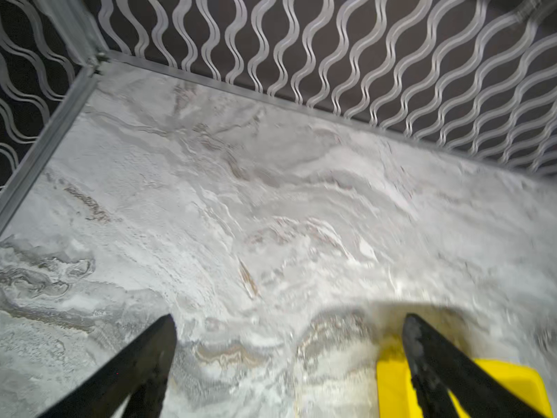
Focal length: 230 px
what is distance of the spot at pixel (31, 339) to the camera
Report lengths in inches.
The depth is 10.5 in.
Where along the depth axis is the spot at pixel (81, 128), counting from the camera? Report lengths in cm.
Close to 35.5 cm.
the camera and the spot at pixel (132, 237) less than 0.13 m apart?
no
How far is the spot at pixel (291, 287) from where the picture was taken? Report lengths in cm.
That's 32.5 cm.
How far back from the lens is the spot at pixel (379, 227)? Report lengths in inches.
Approximately 15.0 in.
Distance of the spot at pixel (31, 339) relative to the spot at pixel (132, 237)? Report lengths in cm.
Around 12.7 cm.
